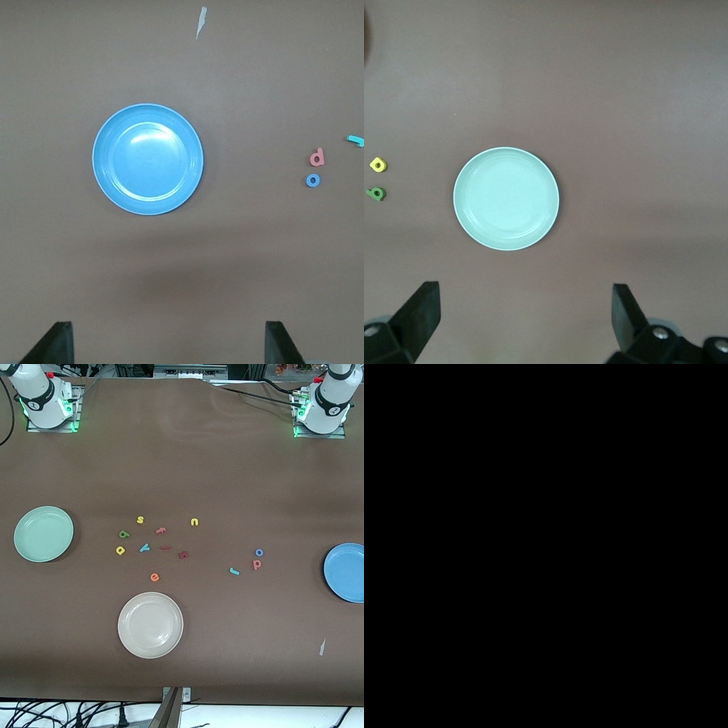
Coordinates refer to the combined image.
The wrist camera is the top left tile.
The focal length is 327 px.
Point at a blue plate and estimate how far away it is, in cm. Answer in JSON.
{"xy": [148, 159], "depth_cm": 59.9}
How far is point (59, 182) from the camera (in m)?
0.613
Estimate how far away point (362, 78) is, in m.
0.584
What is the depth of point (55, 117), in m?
0.595
